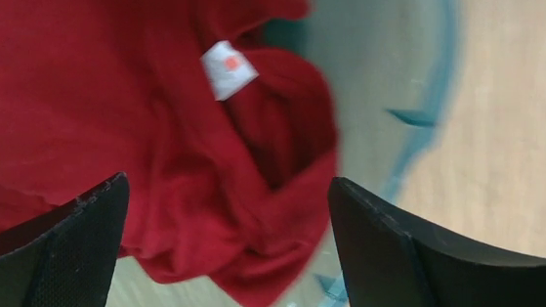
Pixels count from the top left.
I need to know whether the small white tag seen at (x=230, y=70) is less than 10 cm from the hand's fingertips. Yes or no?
yes
